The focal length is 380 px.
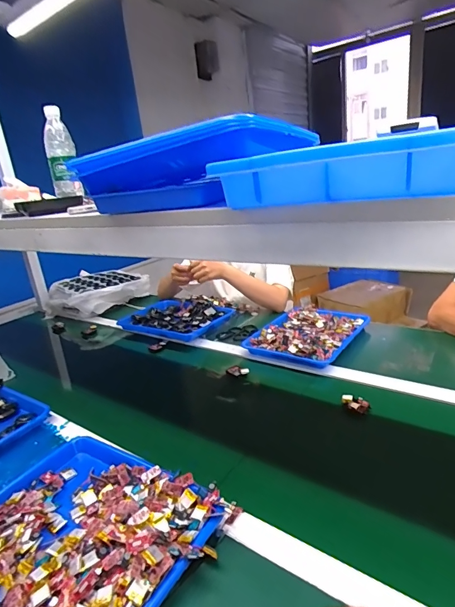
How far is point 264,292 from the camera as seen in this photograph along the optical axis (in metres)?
1.182

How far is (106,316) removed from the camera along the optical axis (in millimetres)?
1359

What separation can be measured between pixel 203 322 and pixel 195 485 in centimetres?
63.4

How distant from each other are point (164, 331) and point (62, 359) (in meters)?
0.829

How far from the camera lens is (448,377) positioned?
96.2cm

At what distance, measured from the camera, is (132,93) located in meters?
2.195

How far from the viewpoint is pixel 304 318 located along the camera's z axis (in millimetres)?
1076

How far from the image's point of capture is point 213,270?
3.721ft

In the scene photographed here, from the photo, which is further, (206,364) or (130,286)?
(130,286)

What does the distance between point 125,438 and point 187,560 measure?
0.833 meters

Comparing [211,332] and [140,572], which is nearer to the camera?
[140,572]

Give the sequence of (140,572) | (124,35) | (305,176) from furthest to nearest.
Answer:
(124,35)
(140,572)
(305,176)

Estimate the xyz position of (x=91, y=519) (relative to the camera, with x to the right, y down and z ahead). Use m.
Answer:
(-0.188, 0.298, 0.521)

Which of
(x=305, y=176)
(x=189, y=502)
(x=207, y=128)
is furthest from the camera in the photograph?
(x=189, y=502)

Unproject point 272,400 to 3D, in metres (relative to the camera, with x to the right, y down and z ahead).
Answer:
(0.180, 0.383, 1.492)

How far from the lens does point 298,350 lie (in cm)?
86.6

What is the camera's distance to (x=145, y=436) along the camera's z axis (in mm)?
1241

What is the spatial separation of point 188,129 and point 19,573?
523 mm

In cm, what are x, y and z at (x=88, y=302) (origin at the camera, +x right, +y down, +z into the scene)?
(-47.2, -0.3, 128.3)

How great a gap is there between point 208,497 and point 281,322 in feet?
2.080

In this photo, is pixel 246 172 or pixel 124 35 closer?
pixel 246 172

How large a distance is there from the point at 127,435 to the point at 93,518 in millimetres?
709

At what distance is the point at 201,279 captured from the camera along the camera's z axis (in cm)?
112.0
